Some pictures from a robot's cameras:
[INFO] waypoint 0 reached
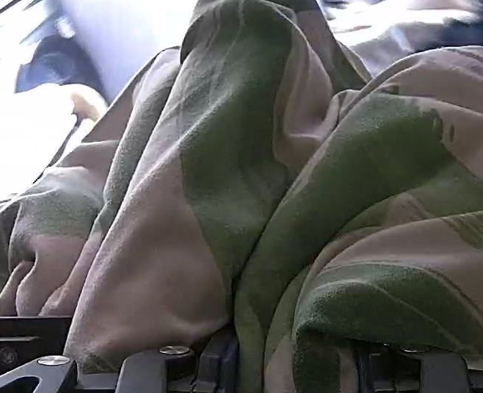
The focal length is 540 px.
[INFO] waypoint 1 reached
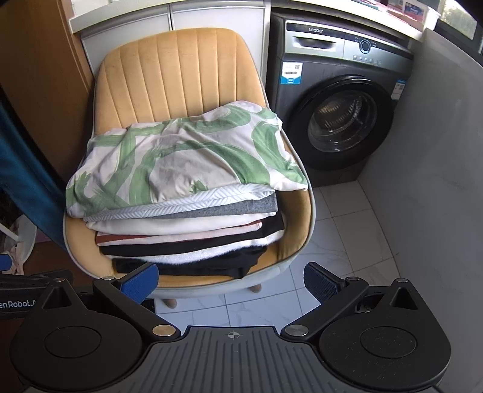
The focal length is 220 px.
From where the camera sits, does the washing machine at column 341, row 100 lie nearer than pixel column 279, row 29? no
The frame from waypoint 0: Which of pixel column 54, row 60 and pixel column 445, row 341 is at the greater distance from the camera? pixel column 54, row 60
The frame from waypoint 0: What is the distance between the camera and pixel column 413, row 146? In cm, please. 13 cm
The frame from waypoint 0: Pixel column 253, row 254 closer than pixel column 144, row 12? yes
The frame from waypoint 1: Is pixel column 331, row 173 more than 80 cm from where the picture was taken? yes
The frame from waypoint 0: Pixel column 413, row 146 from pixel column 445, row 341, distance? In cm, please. 5 cm
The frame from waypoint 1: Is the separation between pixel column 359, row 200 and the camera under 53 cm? no
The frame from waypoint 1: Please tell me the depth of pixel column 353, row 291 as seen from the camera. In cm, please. 7 cm
